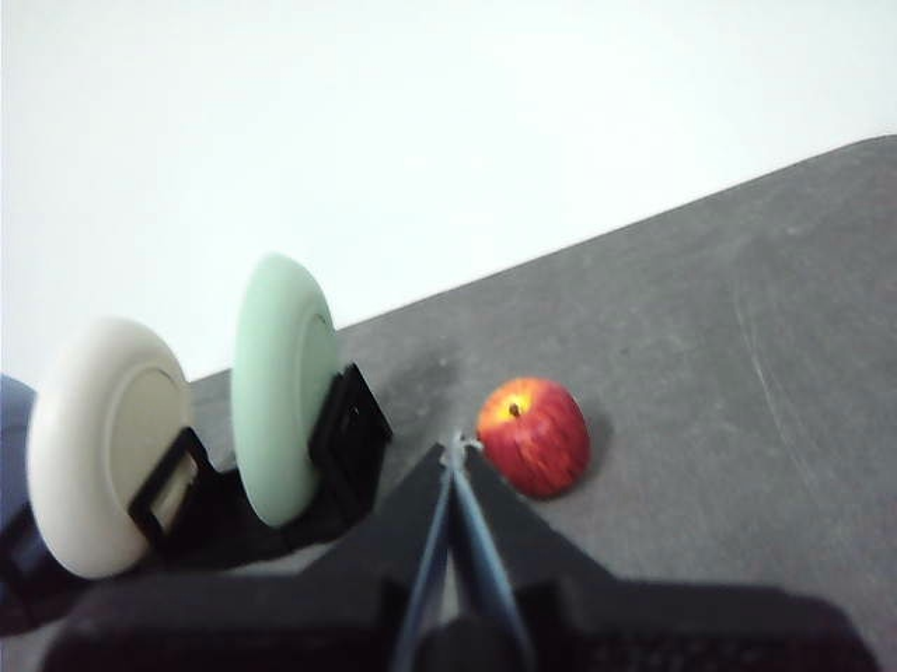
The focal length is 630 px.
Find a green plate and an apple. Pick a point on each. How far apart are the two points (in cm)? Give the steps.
Green plate: at (285, 357), depth ≈ 40.8 cm
Apple: at (530, 423), depth ≈ 39.2 cm
Offset in the image plane ≈ 16.2 cm
Depth offset = 40.8 - 39.2 = 1.6 cm
Distance = √(offset in the image plane² + depth offset²) = √(16.2² + 1.6²) = 16.3 cm
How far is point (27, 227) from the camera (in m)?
0.810
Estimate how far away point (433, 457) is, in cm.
11.9
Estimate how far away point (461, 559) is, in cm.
10.9
